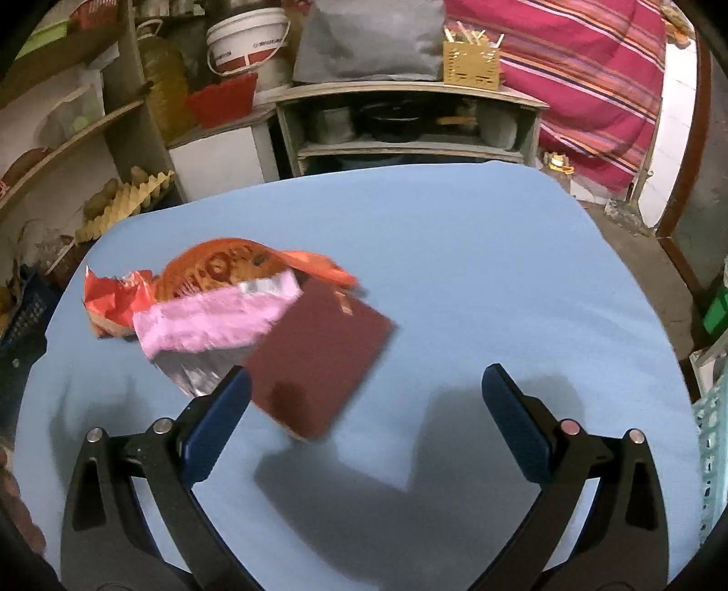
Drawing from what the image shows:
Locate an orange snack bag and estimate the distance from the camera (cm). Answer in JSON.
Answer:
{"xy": [219, 268], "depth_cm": 16.7}

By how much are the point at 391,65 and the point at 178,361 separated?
83.5 centimetres

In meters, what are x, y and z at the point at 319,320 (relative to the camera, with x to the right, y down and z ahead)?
(-0.024, 0.017, 0.153)

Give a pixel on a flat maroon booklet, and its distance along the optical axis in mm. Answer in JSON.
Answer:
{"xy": [319, 359], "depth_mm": 143}

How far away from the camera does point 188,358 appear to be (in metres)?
0.125

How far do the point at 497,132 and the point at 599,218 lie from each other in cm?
90.3

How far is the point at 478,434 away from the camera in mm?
122

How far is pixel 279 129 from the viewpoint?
714mm

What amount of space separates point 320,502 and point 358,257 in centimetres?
16.9

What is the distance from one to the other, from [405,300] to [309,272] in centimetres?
6.5

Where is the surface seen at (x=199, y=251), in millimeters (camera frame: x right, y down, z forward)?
(-102, -24, 152)

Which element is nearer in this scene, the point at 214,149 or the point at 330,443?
the point at 330,443

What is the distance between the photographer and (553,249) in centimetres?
20.4

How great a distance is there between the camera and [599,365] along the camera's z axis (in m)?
0.132

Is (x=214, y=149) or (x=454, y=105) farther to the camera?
(x=454, y=105)

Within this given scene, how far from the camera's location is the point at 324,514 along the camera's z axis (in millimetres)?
102

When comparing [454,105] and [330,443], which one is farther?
[454,105]

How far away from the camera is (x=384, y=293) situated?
0.189 m

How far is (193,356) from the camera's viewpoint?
0.126 meters
